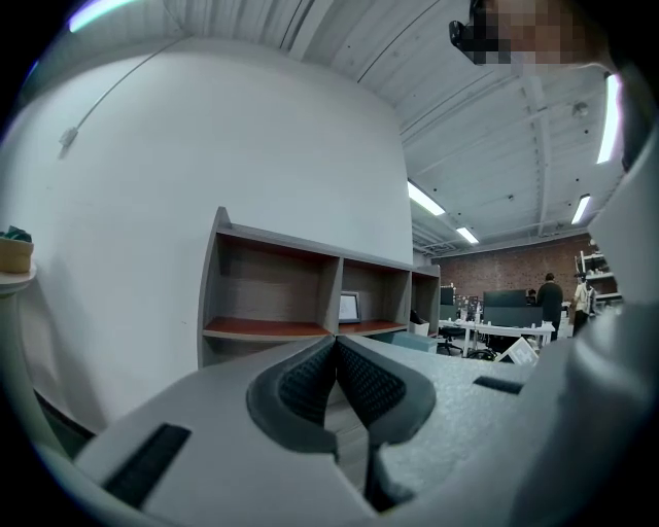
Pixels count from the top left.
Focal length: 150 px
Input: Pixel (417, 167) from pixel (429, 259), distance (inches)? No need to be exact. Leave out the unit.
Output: 163
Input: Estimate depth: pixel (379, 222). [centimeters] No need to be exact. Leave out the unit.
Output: 69
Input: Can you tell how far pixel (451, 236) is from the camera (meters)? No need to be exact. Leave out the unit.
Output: 3.59
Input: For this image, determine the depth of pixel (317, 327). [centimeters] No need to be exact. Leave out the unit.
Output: 42
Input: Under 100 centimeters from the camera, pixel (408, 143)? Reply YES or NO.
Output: NO
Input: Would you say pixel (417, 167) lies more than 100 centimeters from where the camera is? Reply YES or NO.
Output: YES
